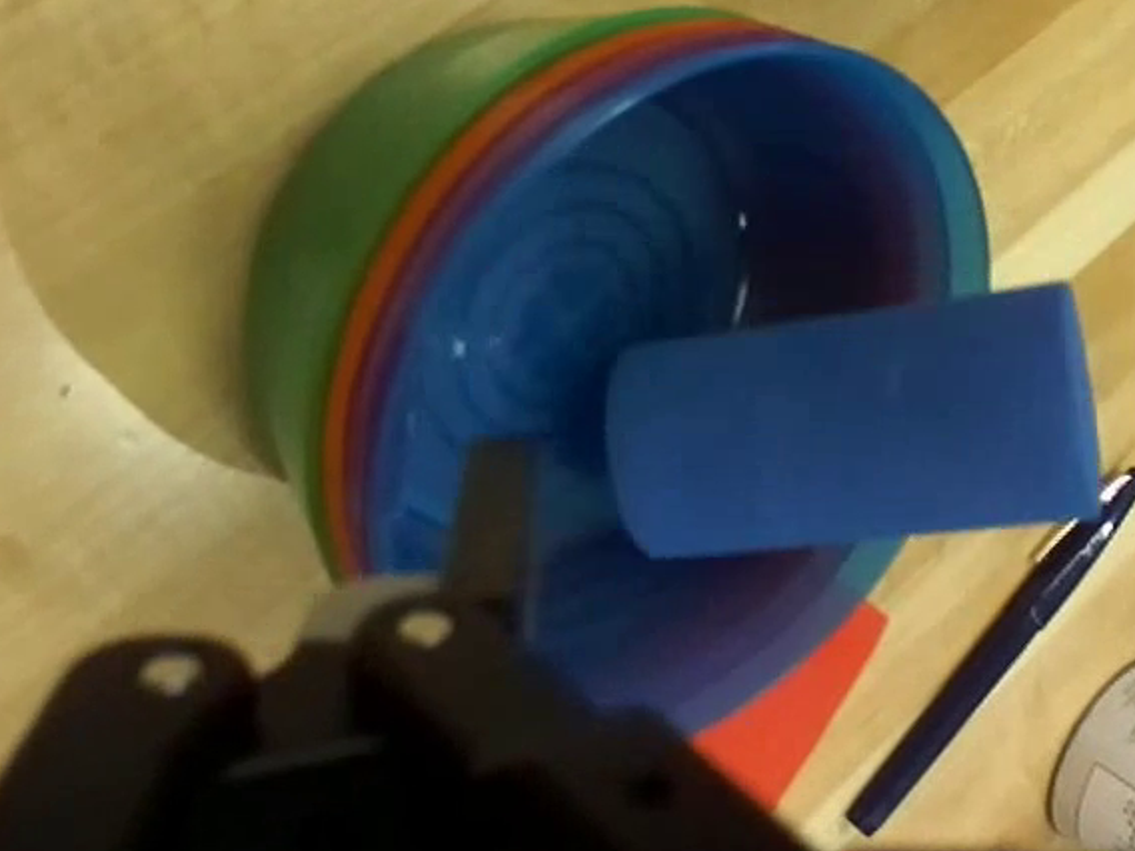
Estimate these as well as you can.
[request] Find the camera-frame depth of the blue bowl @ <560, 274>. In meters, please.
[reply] Close to 0.250 m.
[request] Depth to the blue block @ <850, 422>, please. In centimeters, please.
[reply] I'd estimate 22.5 cm.
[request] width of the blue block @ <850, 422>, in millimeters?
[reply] The blue block @ <850, 422>: about 35 mm.
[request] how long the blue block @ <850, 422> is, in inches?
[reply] My estimate is 3.1 in.
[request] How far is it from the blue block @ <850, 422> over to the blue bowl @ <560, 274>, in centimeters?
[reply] Close to 5.7 cm.
